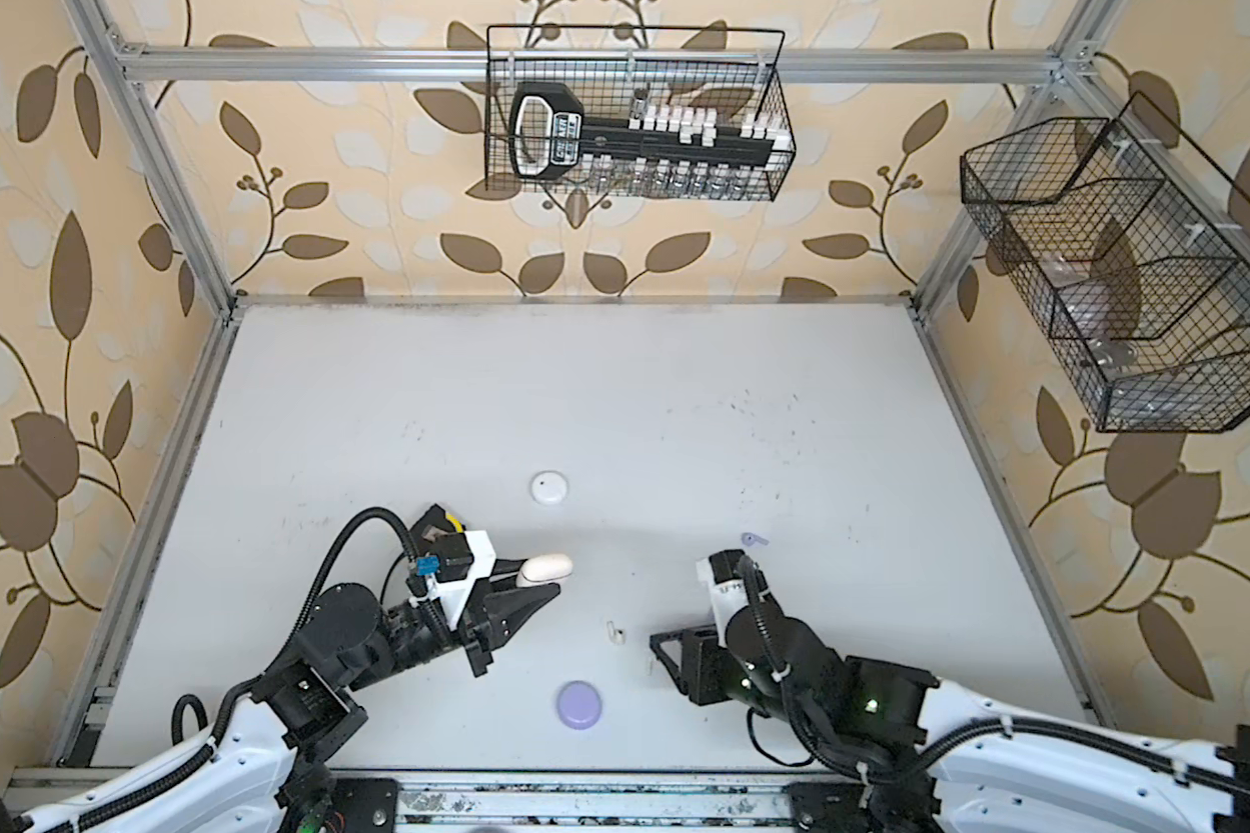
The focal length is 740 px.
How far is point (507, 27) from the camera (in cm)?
90.2
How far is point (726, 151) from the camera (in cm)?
84.1
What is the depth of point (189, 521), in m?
0.990
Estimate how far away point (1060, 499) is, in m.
0.961
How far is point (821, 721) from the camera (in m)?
0.612
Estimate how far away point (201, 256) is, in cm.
118.1
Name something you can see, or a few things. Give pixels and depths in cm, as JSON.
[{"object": "white earbud charging case", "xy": [548, 487], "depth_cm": 98.4}, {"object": "purple round disc", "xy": [578, 705], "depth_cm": 81.7}, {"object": "black socket set rail", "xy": [550, 138], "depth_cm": 85.7}, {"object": "wire basket with socket set", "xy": [572, 113], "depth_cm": 82.6}, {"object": "empty black wire basket", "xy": [1112, 215], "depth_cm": 82.4}]
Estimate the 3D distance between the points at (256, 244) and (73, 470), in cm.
45.5
